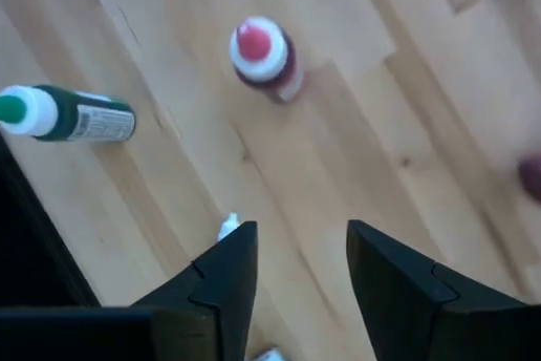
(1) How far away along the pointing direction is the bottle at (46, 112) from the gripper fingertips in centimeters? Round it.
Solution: 10 centimetres.
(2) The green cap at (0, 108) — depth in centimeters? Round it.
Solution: 18 centimetres.
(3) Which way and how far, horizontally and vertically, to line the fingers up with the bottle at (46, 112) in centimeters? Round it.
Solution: 14 centimetres left, 3 centimetres up.
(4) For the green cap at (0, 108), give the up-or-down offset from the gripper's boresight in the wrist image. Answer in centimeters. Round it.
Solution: 3 centimetres up.
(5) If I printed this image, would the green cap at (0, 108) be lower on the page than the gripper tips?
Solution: No.
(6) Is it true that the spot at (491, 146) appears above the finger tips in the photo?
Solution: Yes.
